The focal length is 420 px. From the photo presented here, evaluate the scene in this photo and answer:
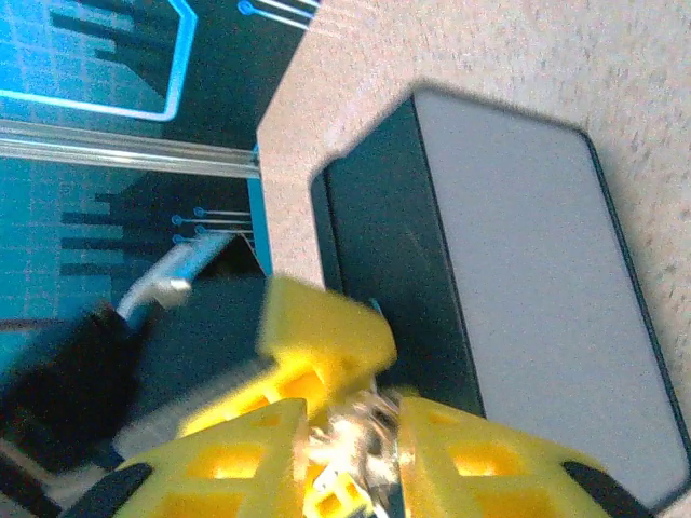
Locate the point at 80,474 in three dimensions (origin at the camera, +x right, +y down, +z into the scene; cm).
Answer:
(-5.9, 4.7, 9.2)

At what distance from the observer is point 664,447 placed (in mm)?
171

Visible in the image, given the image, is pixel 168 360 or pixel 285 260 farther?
pixel 285 260

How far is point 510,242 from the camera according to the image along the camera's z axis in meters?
0.156

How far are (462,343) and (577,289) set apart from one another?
7.4cm

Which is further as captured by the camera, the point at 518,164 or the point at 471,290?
the point at 518,164

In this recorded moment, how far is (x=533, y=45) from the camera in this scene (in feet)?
0.874

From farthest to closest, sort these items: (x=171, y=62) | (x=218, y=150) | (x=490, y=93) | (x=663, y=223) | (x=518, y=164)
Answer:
(x=218, y=150)
(x=171, y=62)
(x=490, y=93)
(x=663, y=223)
(x=518, y=164)

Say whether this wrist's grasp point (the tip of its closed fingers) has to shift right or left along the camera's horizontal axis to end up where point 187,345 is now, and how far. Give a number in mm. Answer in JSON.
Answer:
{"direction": "left", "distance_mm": 42}

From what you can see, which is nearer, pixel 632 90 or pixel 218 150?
pixel 632 90

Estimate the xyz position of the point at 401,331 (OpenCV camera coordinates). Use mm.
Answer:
(19, 24, 147)

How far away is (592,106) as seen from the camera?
0.769ft

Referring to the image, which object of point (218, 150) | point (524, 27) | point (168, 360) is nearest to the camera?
point (168, 360)

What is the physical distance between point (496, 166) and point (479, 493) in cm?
13.5

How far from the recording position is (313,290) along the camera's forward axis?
0.406ft

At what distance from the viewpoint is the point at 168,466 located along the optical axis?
6.3 cm

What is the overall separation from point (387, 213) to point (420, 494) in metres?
0.104

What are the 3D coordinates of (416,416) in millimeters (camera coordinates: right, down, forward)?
(13, 29, 79)

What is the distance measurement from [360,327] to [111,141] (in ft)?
2.446

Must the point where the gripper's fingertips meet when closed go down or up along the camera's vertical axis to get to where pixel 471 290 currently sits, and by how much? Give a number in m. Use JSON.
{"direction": "up", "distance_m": 0.026}

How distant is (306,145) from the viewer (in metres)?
0.572

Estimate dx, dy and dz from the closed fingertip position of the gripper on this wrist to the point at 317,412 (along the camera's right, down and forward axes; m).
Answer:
(-0.009, 0.005, 0.020)

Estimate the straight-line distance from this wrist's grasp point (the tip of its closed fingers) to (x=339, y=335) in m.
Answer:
0.025

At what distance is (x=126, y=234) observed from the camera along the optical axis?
0.696m

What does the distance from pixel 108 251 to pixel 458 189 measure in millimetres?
674

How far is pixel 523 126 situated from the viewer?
18.7cm

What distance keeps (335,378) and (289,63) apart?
0.614 meters
